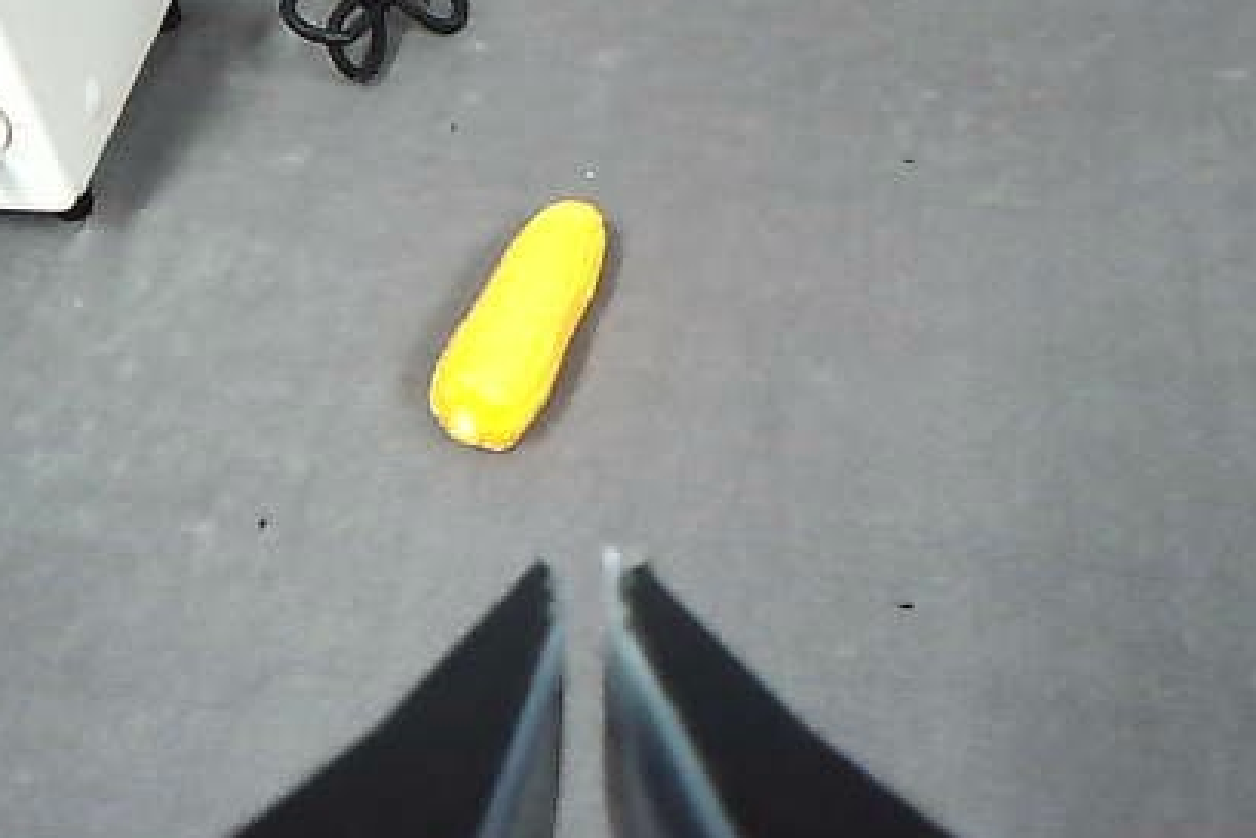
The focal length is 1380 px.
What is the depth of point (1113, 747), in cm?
47.7
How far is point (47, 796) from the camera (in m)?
0.468
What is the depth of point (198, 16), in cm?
73.9
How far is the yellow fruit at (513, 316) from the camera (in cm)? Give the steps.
Real span ≈ 4.5 cm
Opposite edges: (475, 295), (571, 349)
Span in pixels = √((571 − 475)² + (349 − 295)²) = 110 px
Depth = focal length × real span / span in pixels = 1380 × 4.5 / 110 = 56.5 cm
